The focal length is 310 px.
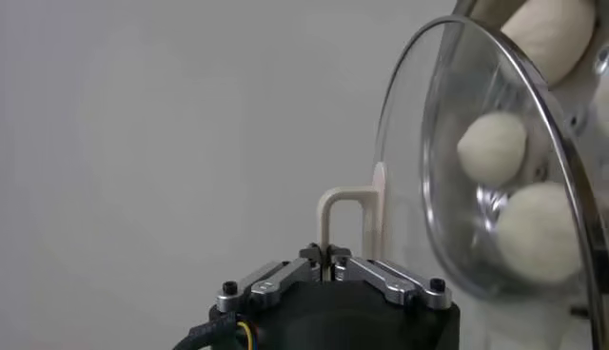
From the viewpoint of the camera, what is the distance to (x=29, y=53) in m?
0.577

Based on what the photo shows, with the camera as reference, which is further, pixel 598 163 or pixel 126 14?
pixel 126 14

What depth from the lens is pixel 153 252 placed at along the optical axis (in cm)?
56.1

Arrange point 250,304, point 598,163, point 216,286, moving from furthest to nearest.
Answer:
1. point 216,286
2. point 598,163
3. point 250,304

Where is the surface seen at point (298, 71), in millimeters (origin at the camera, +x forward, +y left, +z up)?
(572, 12, 197)

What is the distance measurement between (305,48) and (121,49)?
34.1 cm

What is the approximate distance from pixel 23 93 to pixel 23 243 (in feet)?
0.905

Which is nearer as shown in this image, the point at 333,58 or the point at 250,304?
the point at 250,304

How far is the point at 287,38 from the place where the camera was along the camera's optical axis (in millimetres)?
574

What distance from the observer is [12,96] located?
1.888 ft

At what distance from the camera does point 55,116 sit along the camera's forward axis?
572 millimetres

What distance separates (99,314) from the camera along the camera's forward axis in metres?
0.554

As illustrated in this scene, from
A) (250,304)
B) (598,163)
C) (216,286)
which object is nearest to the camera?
(250,304)

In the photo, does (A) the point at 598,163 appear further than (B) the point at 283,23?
No

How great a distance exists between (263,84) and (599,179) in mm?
482

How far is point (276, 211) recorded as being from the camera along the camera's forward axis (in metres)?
0.563

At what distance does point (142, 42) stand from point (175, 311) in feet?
1.618

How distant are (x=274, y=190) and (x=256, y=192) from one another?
0.107 feet

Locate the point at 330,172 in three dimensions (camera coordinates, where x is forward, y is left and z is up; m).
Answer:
(0.568, -0.047, 0.014)

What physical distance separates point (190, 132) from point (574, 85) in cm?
53.1

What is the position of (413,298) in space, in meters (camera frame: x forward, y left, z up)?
(0.152, -0.053, -0.057)

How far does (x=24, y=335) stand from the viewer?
0.562 metres

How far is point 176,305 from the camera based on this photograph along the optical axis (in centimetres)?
55.5
